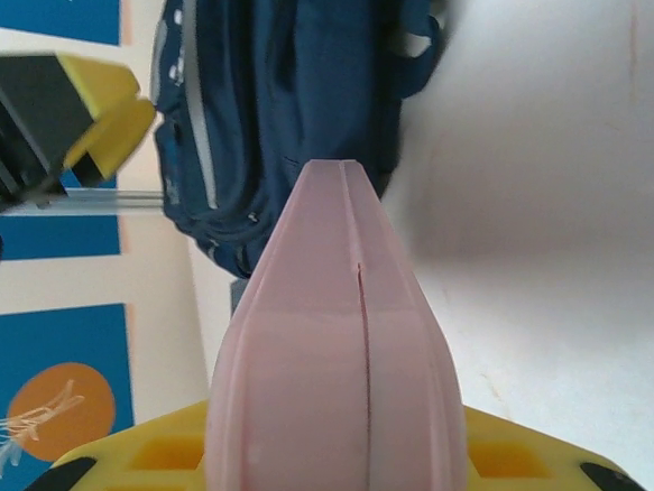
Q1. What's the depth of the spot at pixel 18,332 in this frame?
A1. I'd estimate 78.4 centimetres.

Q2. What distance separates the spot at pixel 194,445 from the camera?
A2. 7.0 centimetres or so.

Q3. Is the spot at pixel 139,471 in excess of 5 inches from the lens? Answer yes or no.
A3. No

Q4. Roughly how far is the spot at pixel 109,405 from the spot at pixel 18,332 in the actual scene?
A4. My estimate is 20.9 centimetres.

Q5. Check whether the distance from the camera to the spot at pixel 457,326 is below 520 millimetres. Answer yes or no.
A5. Yes

